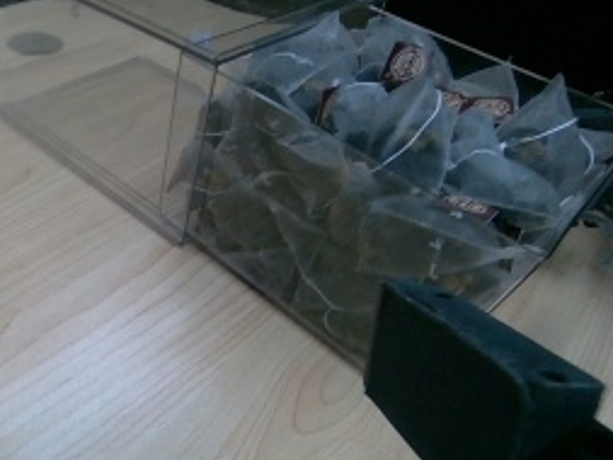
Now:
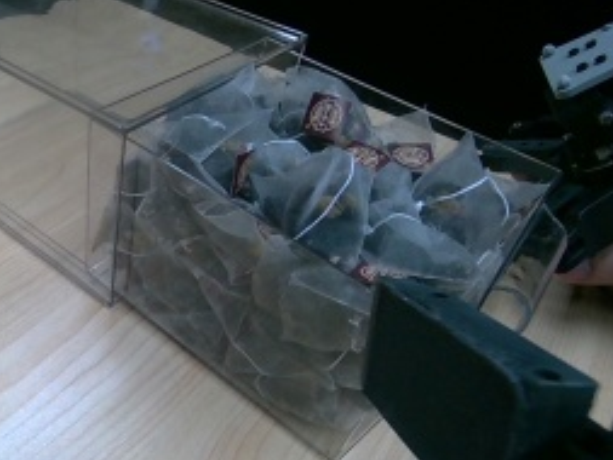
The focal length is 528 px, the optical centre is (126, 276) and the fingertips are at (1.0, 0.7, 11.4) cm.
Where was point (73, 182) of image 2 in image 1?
[147, 134]
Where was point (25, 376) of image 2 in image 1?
[99, 303]
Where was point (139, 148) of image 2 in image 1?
[228, 81]
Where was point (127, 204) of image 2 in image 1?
[207, 142]
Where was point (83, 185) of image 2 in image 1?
[163, 130]
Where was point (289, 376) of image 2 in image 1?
[360, 309]
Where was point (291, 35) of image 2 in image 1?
out of view
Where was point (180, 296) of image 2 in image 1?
[254, 233]
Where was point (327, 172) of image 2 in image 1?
[412, 106]
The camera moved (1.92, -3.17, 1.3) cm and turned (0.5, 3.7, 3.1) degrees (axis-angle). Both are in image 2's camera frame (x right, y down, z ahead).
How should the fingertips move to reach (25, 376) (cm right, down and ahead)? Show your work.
Match in image 1: (99, 303)
Lens distortion: small
Corrected for the turn = (99, 303) rotated by (-0.5, -3.7, -3.1) degrees = (66, 310)
Disparity in y = 310 - 376 = -66 px
Pixels from centre = 310 - 276 = 34 px
Depth = (focal length * move down - pixels from centre * move ahead) / disparity = (528 * (-3.17) - 34 * 1.3) / (-66) = (-1673.76 - 44.2) / (-66) = -1717.96 / (-66) = 26.0 cm
Right of the camera = (x - centre x) * depth / focal length = (25 - 126) * 26.0 / 528 = -5.0 cm
Down from the camera = (y - centre y) * depth / focal length = (376 - 276) * 26.0 / 528 = 4.9 cm
Offset = (right, down, depth) - fingertips = (-5.0, 4.9, 26.0) - (1.0, 0.7, 11.4) = (-6.0, 4.2, 14.6) cm
If I closed now, would that point be between the fingertips? no
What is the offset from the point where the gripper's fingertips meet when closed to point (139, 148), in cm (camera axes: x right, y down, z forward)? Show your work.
Match in image 1: (228, 81)
Lens distortion: small
Corrected for the turn = (228, 81) rotated by (-0.5, -3.7, -3.1) degrees = (182, 84)
Disparity in y = 84 - 148 = -64 px
Pixels from centre = 84 - 276 = -192 px
Depth = (focal length * move down - pixels from centre * move ahead) / disparity = (528 * (-3.17) - (-192) * 1.3) / (-64) = (-1673.76 - (-249.6)) / (-64) = -1424.16 / (-64) = 22.3 cm
Right of the camera = (x - centre x) * depth / focal length = (139 - 126) * 22.3 / 528 = 0.5 cm
Down from the camera = (y - centre y) * depth / focal length = (148 - 276) * 22.3 / 528 = -5.4 cm
Offset = (right, down, depth) - fingertips = (0.5, -5.4, 22.3) - (1.0, 0.7, 11.4) = (-0.5, -6.1, 10.9) cm
If I closed now, would that point be between the fingertips? no
